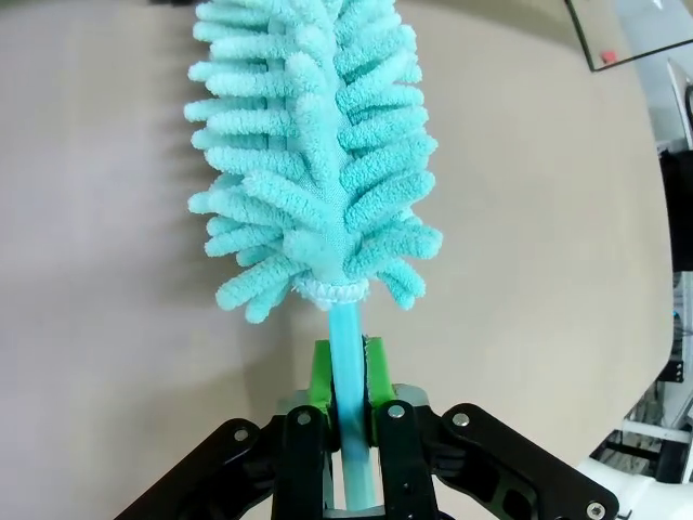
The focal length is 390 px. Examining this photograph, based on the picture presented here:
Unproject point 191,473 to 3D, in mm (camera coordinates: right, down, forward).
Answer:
(-40, 48, 82)

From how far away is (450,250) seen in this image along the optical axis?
0.223m

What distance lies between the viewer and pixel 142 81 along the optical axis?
0.456 ft

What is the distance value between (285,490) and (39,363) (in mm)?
119

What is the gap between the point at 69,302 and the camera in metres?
0.127

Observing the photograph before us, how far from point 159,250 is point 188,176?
33mm

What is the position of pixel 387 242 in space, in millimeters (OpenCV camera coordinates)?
(9, -10, 106)

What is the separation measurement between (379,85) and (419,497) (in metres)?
0.104

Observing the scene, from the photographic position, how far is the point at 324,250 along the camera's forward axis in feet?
0.338

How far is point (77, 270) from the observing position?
12.9 cm

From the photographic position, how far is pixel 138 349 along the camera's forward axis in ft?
0.461

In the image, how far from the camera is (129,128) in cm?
13.7

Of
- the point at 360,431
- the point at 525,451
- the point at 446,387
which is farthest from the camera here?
the point at 446,387

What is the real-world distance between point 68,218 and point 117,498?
0.397ft

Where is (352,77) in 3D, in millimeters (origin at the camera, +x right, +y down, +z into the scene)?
(-1, -57, 101)

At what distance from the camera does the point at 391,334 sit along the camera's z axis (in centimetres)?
20.1

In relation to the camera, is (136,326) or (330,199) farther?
(136,326)

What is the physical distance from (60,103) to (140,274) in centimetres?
8.5

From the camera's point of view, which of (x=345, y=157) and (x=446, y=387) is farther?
(x=446, y=387)

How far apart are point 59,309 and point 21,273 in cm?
2.3

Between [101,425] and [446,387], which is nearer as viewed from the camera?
[101,425]

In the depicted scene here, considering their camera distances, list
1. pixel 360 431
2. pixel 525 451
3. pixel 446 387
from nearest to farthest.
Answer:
pixel 525 451
pixel 360 431
pixel 446 387

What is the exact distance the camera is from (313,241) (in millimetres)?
102
